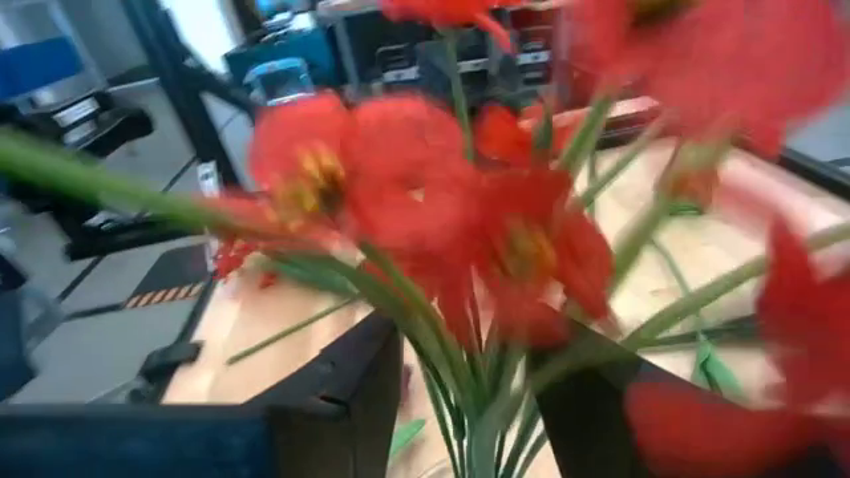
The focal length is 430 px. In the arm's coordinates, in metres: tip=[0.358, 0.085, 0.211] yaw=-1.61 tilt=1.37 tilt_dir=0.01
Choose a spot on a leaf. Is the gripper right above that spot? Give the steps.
Leaf: pixel (408, 430)
Where the gripper would land: (467, 314)
Error right in the picture: about -0.073 m
Error up in the picture: about 0.111 m, ignoring height (the point only appears below the landing spot because of the viewpoint)
Picture right, in the arm's axes = (cos(yaw), sin(yaw)) = (cos(-1.61), sin(-1.61)) = (-0.039, -0.999)
Picture up, in the arm's axes = (-sin(yaw), cos(yaw)) = (0.999, -0.039)
Move = error right * picture right + error up * picture up = -0.073 * (-0.039, -0.999) + 0.111 * (0.999, -0.039) = (0.114, 0.069) m
New position = tip + move = (0.358, 0.085) + (0.114, 0.069) = (0.472, 0.154) m
Length of the move = sqrt(0.114^2 + 0.069^2) = 0.133 m
Lined up (within 0.02 m)? 0.133 >= 0.02, so no
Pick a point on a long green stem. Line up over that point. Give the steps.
Long green stem: pixel (453, 79)
Where the gripper would land: (467, 314)
Error right in the picture: about 0.010 m, ignoring height (the point only appears left of the landing spot because of the viewpoint)
Error up in the picture: about 0.354 m
Picture right, in the arm's axes = (cos(yaw), sin(yaw)) = (cos(-1.61), sin(-1.61)) = (-0.039, -0.999)
Picture up, in the arm's axes = (-sin(yaw), cos(yaw)) = (0.999, -0.039)
Move = error right * picture right + error up * picture up = 0.010 * (-0.039, -0.999) + 0.354 * (0.999, -0.039) = (0.353, -0.024) m
New position = tip + move = (0.358, 0.085) + (0.353, -0.024) = (0.711, 0.061) m
Length of the move = sqrt(0.353^2 + (-0.024)^2) = 0.354 m
Already lined up (within 0.02 m)? 0.354 >= 0.02, so no
